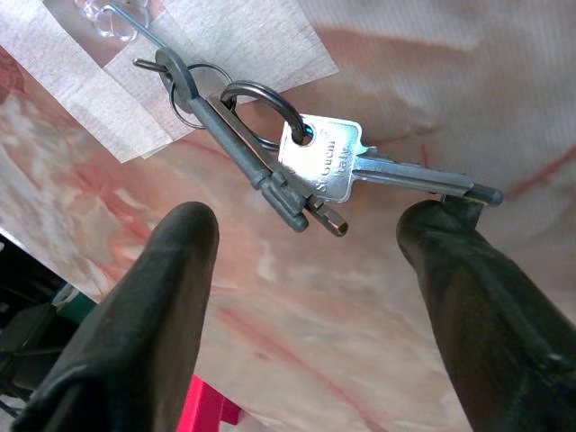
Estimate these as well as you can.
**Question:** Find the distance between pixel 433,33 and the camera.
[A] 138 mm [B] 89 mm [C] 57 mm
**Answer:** B

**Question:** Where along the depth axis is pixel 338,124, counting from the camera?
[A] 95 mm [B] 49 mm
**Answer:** A

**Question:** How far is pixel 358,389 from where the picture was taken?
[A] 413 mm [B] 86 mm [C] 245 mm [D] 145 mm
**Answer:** C

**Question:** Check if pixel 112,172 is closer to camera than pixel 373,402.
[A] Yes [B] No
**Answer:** A

